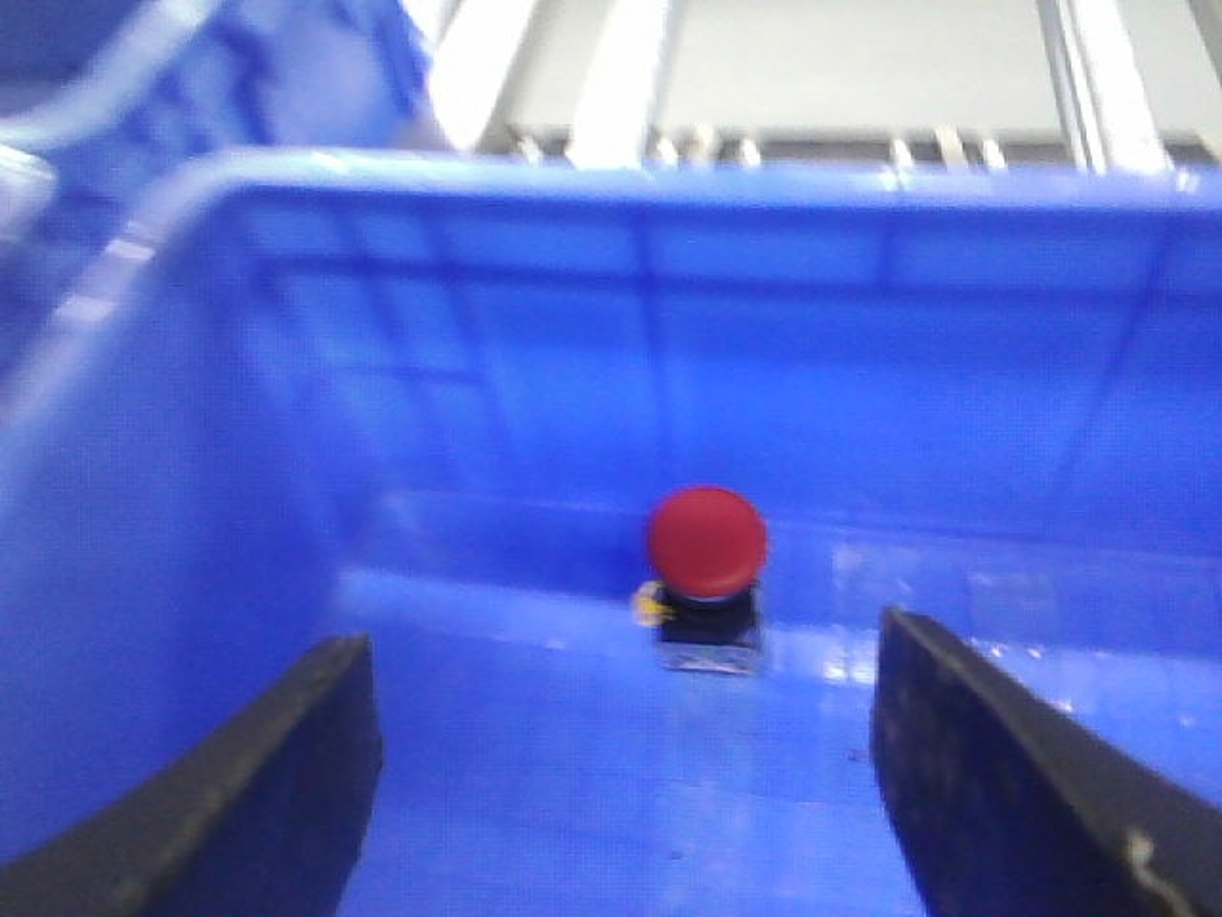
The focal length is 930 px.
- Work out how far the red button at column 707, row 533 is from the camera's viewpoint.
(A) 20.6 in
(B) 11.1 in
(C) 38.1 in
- B
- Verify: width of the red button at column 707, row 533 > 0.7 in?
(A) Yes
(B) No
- A
